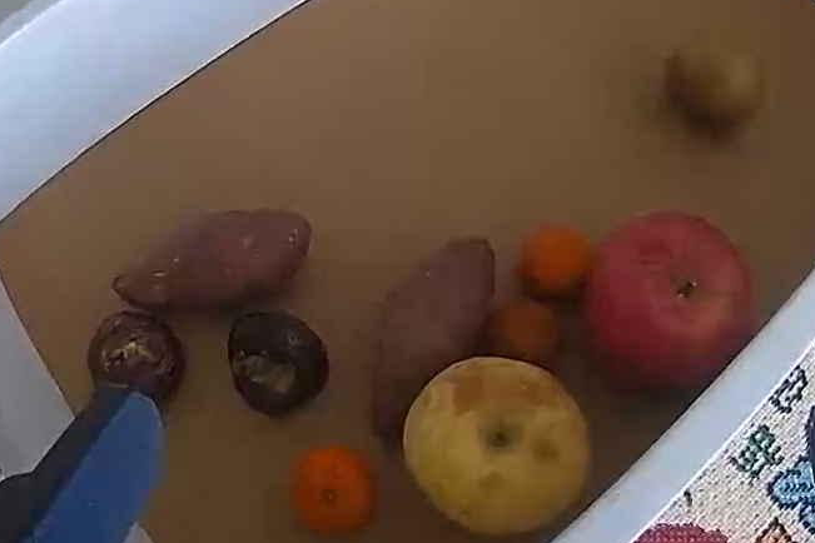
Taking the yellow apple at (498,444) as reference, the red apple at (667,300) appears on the right side in the photo.
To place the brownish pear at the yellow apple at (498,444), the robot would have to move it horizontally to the left in the image.
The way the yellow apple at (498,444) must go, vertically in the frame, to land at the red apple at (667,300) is up.
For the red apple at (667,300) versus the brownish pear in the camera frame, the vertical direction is down.
